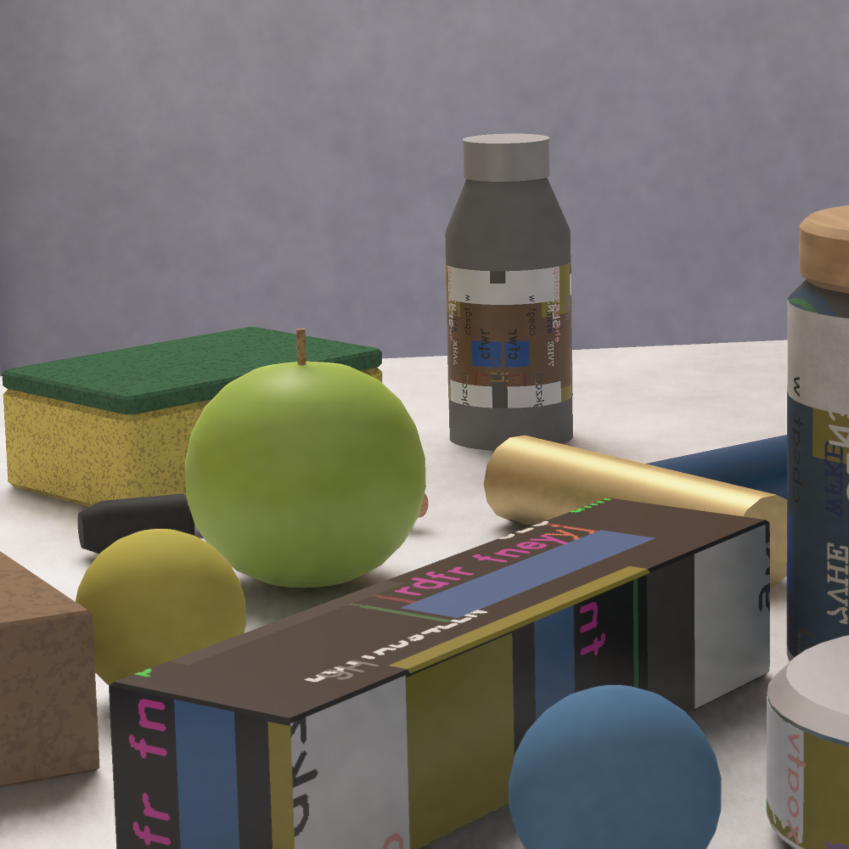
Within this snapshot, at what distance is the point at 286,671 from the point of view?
600mm

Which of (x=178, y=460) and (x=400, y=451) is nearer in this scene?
(x=400, y=451)

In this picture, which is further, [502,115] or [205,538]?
[502,115]

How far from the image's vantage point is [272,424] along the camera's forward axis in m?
0.791

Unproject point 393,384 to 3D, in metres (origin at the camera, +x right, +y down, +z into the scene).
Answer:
(-0.012, -0.016, 1.113)

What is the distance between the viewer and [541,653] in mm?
640

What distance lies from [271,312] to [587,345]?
25.0cm

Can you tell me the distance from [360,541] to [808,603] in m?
0.147

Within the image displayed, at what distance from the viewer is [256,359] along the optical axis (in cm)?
95.4

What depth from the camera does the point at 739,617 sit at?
0.712m

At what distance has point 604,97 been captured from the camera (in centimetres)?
221.2

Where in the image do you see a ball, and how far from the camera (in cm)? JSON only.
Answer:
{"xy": [159, 601], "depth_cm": 69.5}

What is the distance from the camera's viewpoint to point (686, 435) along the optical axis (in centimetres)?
100.8

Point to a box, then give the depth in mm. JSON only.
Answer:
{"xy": [434, 682], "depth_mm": 607}

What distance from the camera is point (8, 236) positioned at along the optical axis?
2.177 metres

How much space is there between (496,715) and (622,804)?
0.075 m

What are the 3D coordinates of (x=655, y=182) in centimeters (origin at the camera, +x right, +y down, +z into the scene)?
(17.9, -18.8, 223.1)

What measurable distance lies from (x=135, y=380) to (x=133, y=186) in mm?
1276

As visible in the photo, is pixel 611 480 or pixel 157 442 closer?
pixel 611 480
